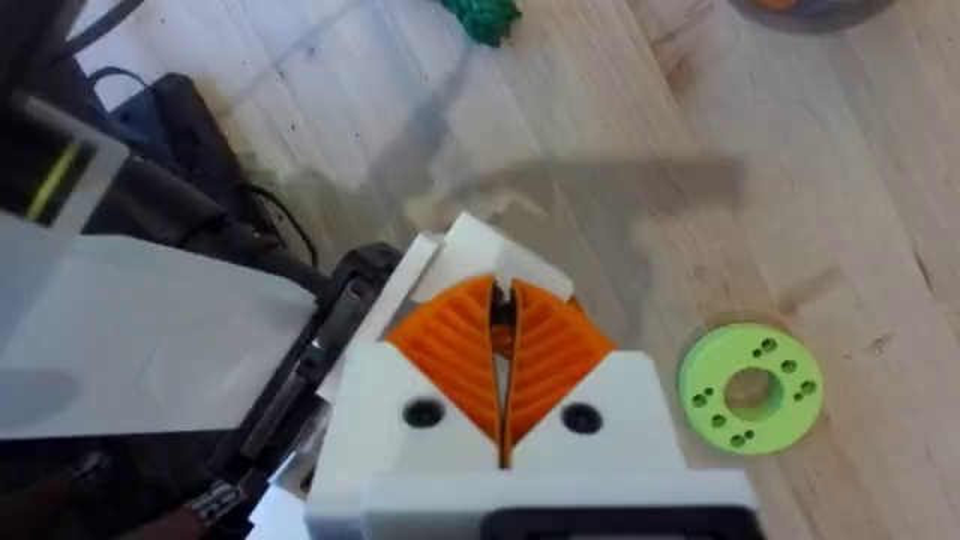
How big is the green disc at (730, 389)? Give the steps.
Real size ≈ 9.1 cm
Edge pixels: (678, 389), (822, 389)
Apparent size = 822 - 678 = 144 px
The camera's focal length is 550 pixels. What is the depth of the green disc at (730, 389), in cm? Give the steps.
Distance = focal length * real size / apparent size = 550 * 9.1 / 144 = 34.8 cm
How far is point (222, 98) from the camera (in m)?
0.399
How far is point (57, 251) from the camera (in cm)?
12.5
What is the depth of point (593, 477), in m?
0.097
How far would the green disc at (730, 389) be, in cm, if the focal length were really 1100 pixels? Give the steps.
Distance = focal length * real size / apparent size = 1100 * 9.1 / 144 = 69.5 cm
